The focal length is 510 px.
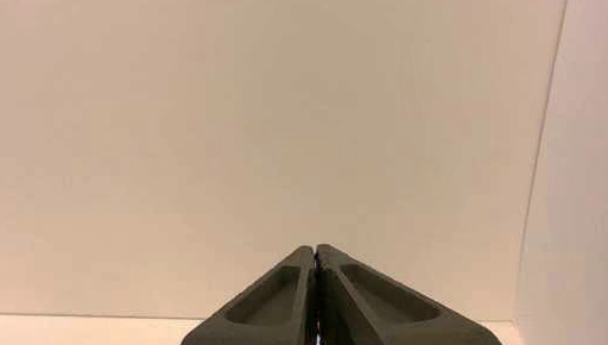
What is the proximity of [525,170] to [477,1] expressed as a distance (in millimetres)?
204

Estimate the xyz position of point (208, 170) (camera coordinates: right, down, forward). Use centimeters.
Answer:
(-11.4, -0.2, 59.5)

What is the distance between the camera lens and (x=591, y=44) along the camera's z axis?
50.1 centimetres

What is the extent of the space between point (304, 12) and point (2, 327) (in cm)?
57.3

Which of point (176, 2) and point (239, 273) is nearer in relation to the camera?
point (176, 2)

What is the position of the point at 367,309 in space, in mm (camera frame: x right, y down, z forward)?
(11, 25, 92)

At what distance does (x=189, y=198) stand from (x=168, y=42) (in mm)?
186

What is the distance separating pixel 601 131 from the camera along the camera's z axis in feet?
1.597

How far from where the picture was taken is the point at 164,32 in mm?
533

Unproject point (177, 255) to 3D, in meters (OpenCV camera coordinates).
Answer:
(-0.163, 0.106, 0.643)

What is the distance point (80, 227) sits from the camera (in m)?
0.628

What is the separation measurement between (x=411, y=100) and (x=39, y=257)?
0.511 meters

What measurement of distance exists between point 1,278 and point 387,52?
22.78 inches

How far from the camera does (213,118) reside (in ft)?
1.870

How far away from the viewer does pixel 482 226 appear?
0.626 metres

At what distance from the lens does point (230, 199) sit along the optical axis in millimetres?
611

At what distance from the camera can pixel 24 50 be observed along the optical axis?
54.0 cm

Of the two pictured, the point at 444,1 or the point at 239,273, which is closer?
the point at 444,1

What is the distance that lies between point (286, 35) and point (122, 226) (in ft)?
1.028

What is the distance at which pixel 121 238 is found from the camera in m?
0.634
